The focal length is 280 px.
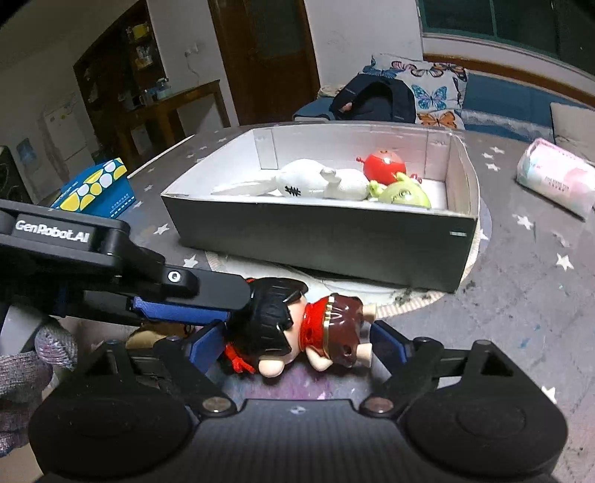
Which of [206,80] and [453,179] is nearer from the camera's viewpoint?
[453,179]

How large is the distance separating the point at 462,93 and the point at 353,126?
1518 mm

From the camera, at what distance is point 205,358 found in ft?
0.343

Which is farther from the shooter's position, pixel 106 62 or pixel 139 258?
pixel 106 62

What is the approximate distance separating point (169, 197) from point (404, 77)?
1585mm

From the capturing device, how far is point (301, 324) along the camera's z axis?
149 millimetres

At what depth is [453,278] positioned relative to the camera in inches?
7.18

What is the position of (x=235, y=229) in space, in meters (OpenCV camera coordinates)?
(-0.055, -0.025, 0.238)

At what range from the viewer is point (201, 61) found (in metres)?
2.028

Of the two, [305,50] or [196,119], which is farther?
[196,119]

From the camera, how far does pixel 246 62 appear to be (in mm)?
2080

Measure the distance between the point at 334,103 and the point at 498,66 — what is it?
1.476 metres

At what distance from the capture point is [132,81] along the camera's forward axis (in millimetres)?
2867

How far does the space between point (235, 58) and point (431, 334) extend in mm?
2664

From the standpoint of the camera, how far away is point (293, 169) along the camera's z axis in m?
0.289

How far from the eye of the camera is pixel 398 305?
0.645 ft

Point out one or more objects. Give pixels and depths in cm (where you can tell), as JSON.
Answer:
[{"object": "backpack", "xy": [372, 102], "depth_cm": 114.6}, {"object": "pink-white tissue pack", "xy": [558, 182]}, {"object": "dark-walled white box", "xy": [335, 241], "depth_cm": 20.4}, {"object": "green toy", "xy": [404, 195], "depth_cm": 20.9}, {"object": "red toy", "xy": [383, 167], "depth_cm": 27.2}, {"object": "white plush rabbit", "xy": [316, 184], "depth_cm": 28.3}]

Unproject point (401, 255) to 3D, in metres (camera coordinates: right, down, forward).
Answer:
(0.074, -0.002, 0.189)
